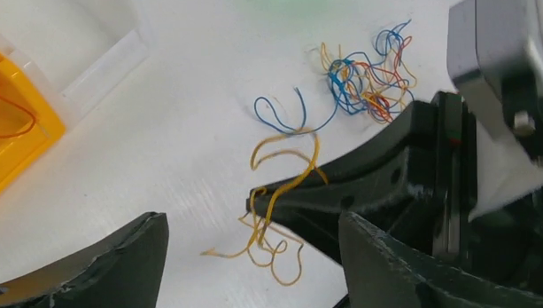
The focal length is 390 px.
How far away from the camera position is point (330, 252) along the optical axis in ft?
0.739

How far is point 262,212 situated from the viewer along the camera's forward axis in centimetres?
22.6

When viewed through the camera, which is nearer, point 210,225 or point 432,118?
point 432,118

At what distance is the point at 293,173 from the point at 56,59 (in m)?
0.262

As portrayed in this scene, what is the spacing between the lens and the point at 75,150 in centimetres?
33.5

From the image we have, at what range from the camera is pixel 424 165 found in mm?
157

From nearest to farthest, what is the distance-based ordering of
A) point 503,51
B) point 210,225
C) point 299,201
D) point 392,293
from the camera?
point 392,293, point 503,51, point 299,201, point 210,225

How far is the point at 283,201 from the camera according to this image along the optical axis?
0.213 metres

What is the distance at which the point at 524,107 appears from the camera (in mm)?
110

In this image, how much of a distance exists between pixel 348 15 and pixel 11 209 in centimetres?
45.6

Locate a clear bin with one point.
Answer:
[102, 63]

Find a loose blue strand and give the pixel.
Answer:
(305, 114)

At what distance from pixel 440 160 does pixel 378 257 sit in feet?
0.246

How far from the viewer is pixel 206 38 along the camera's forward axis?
42.4cm

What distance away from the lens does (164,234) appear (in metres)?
0.135

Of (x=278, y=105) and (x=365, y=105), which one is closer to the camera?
(x=278, y=105)

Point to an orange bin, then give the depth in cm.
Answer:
(8, 165), 27.9 cm

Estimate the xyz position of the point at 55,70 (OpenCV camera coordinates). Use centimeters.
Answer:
(-19.6, -7.6, 34.3)

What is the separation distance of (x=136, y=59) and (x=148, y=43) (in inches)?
0.99

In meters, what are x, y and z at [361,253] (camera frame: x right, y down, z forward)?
(0.026, 0.029, 0.112)
